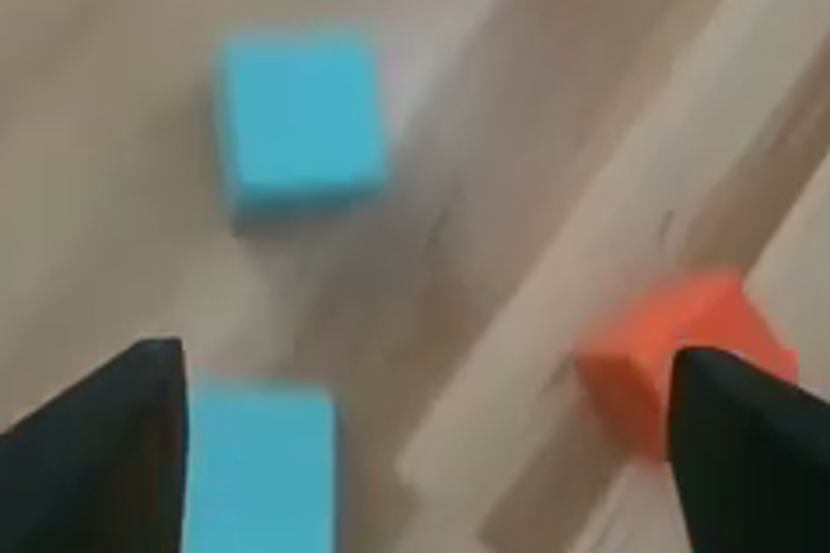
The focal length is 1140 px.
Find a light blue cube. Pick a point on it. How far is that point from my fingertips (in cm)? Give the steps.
Where the fingertips would meet: pixel (463, 405), depth ≈ 11.0 cm
Light blue cube: pixel (295, 120), depth ≈ 21.4 cm
Forward = object depth - fingertip depth = 21.4 - 11.0 = 10.4 cm
Right of the fingertips ≈ -2.2 cm
Down from the fingertips ≈ -3.5 cm
Total distance = √(forward² + right² + down²) = √(10.4² + (-2.2)² + (-3.5)²) = 11.2 cm
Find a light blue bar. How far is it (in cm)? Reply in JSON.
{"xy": [250, 547], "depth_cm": 21.2}
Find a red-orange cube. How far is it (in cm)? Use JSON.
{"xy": [639, 386], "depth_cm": 22.6}
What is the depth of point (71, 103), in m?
0.228
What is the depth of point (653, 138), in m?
0.262
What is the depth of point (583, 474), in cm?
24.4
